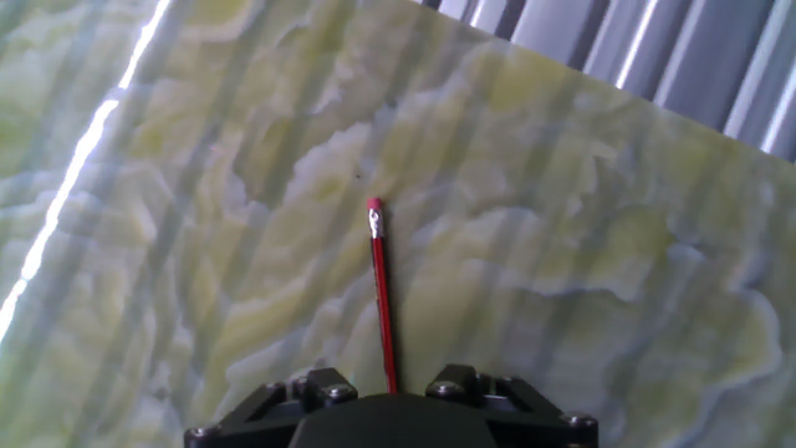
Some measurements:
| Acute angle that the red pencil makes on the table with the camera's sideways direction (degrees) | 84 |
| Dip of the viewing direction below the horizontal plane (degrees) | 88 |
